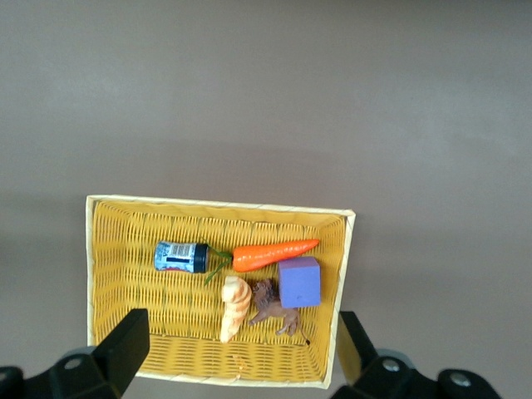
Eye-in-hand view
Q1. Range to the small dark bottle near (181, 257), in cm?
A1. The depth is 49.0 cm.

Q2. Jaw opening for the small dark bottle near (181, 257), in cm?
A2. Around 4.2 cm, I'd say.

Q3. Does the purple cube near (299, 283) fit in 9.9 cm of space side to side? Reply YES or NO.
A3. YES

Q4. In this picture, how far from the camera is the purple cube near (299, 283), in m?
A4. The purple cube near (299, 283) sits about 0.486 m away.

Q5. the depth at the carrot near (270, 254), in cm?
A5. Close to 51.0 cm.

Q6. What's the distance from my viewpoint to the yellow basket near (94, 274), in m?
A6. Looks like 0.482 m.

